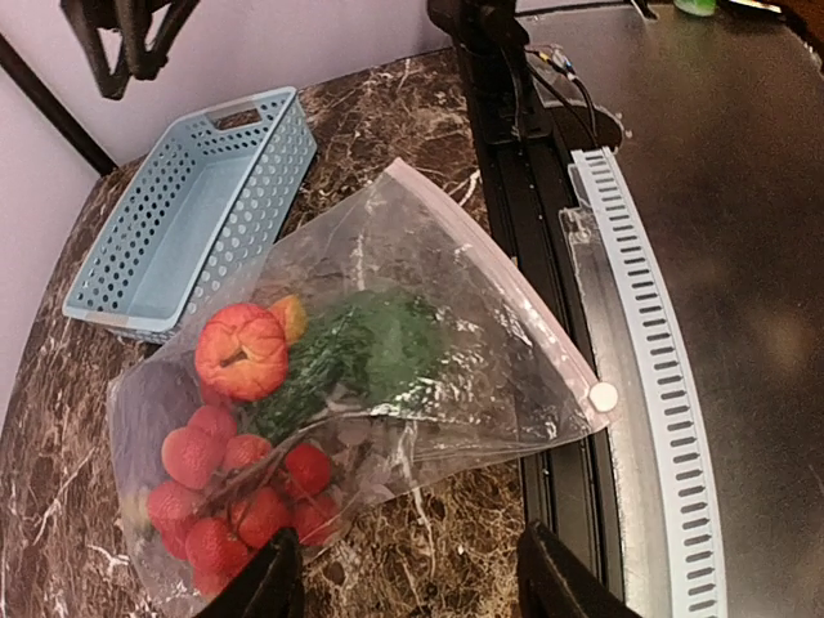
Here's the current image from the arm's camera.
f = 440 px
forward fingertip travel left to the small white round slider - 5 in
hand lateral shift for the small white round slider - 4 in right
